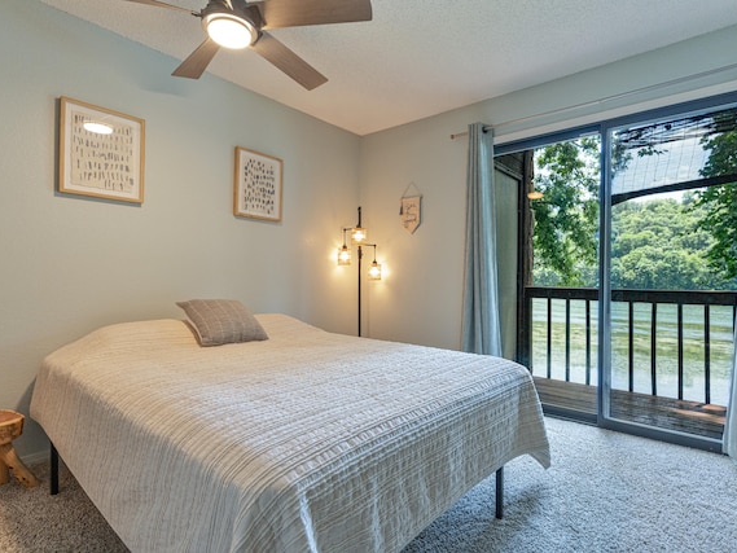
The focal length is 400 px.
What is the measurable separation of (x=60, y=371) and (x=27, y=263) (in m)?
0.70

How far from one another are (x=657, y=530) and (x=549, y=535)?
46 centimetres

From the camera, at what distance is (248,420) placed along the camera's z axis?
3.61 feet

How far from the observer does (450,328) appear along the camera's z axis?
345 cm

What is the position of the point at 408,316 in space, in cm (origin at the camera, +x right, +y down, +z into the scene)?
(38, 38, 374)

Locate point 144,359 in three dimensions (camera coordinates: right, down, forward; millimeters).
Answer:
(-1022, 378, 1836)

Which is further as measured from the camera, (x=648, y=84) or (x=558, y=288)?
(x=558, y=288)

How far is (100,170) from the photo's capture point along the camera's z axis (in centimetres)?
235

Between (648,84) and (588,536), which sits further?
(648,84)

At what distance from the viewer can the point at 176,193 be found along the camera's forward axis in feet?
8.85

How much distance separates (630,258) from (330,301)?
2.45 meters

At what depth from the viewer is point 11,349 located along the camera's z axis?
2.10 meters

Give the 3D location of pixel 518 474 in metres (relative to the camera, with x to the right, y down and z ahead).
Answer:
(0.80, 1.06, 2.09)

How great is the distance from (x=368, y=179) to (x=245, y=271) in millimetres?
1637

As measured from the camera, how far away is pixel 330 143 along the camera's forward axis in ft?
12.4

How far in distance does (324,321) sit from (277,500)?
2872mm

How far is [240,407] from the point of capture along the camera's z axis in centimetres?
120

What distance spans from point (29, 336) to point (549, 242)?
3504 mm

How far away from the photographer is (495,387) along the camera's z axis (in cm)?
162

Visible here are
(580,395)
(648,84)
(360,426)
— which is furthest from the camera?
(580,395)

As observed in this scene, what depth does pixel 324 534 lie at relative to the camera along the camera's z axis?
92 cm

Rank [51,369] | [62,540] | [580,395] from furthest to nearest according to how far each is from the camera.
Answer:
[580,395]
[51,369]
[62,540]

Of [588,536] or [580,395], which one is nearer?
[588,536]
